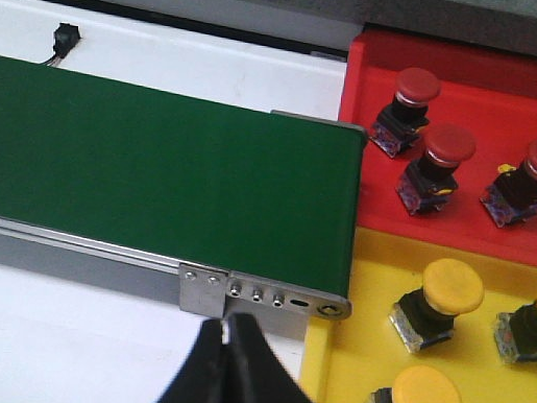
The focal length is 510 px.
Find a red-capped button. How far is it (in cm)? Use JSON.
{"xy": [419, 87], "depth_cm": 42.7}
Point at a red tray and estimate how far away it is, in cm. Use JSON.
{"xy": [501, 95], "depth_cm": 53.7}
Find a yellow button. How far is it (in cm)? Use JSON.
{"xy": [426, 398], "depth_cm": 28.3}
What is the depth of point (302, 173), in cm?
38.0
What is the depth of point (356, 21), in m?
0.515
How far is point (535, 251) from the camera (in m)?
0.430
